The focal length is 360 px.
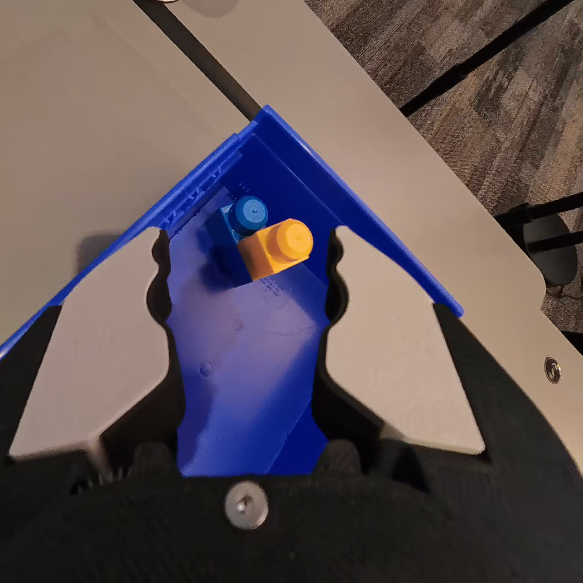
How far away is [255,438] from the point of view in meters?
0.308

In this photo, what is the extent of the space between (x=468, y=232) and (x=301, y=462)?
0.343 meters

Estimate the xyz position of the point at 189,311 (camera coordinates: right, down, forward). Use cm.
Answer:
(-8.5, 1.4, 29.1)

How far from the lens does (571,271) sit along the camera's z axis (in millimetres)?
1786

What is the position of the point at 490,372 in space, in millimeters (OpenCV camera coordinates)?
(39, 15, 82)

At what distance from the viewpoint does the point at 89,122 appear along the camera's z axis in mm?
267

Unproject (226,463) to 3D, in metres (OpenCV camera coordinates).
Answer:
(-0.054, 0.129, 0.295)

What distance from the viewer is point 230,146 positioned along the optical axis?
222mm

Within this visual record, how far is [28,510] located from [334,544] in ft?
0.142

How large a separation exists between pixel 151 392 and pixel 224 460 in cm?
25.1

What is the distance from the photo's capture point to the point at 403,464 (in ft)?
0.226

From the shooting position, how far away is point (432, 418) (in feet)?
0.235

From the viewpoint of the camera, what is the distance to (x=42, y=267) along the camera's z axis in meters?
0.243

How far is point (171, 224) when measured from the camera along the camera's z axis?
0.791 ft

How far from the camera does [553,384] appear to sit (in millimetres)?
562

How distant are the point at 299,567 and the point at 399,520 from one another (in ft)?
0.048

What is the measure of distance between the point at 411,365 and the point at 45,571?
6.8cm
